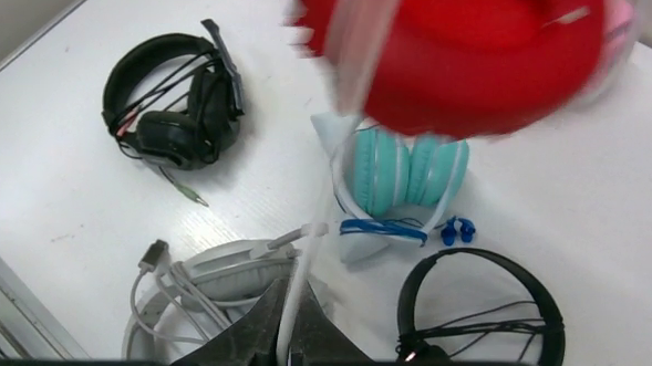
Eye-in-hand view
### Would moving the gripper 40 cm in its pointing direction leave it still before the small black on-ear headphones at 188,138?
No

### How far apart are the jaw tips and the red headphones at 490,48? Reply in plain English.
About 9.8 cm from the red headphones at 490,48.

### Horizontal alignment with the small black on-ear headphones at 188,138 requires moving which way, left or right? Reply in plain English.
Looks like left.

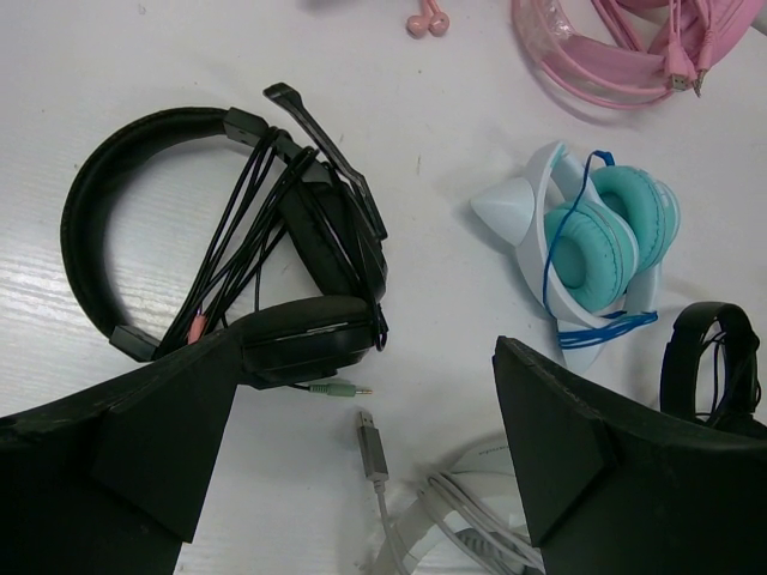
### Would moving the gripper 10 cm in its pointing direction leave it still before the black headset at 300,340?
No

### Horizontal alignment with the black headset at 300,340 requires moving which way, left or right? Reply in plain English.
Looks like left.

